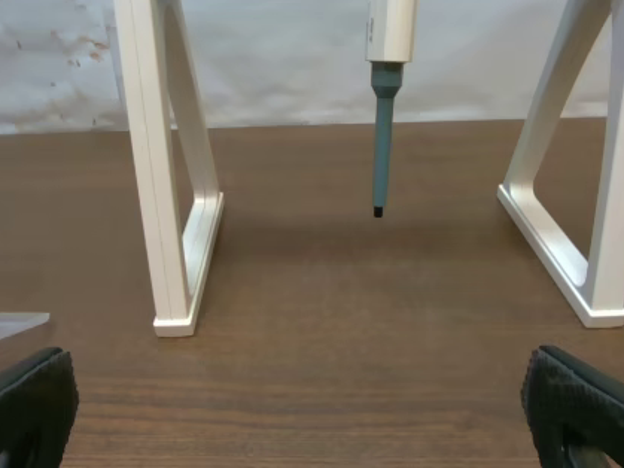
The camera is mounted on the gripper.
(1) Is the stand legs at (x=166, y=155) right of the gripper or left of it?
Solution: I'm going with left.
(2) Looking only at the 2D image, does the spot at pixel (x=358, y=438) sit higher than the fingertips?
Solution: No.
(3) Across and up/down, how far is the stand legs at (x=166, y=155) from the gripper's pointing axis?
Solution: Move 82 millimetres to the left and 38 millimetres down.
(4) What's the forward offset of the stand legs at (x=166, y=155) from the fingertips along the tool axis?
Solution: 192 millimetres.
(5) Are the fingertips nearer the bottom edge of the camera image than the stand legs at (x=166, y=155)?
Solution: Yes.
